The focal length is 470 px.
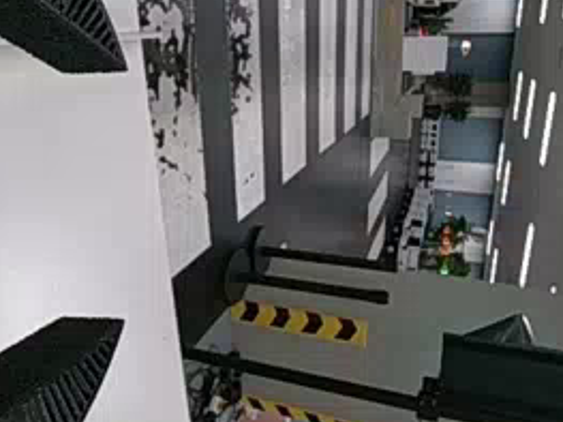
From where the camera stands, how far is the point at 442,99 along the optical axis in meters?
14.215

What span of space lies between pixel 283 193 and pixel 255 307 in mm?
988

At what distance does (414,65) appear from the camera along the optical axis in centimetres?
830.1

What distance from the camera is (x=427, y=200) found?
43.302 ft

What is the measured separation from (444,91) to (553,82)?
263.27 inches

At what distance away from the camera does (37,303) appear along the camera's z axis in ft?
1.591

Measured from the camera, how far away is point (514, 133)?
37.169 feet

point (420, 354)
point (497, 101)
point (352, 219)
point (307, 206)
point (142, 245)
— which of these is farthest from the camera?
point (497, 101)

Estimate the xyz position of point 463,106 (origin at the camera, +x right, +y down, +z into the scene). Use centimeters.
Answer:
(560.7, -323.9, 1404.3)

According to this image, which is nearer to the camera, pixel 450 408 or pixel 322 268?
pixel 450 408

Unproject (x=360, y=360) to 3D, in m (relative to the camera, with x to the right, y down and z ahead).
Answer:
(0.443, 0.835, 2.606)

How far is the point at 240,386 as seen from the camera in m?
2.853

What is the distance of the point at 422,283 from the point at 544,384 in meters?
1.473

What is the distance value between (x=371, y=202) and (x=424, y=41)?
3132 millimetres

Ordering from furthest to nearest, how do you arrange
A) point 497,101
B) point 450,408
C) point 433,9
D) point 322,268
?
point 497,101
point 433,9
point 322,268
point 450,408

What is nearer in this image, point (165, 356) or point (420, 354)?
point (165, 356)

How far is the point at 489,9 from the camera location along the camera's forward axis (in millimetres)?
13142

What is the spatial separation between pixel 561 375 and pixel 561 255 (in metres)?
5.279

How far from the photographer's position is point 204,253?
7.788ft

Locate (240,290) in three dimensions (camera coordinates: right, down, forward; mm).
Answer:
(-237, 465, 2760)

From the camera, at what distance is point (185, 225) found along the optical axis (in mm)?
2166

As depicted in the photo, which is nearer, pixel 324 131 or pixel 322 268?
pixel 322 268

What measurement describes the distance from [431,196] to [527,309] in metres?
12.138
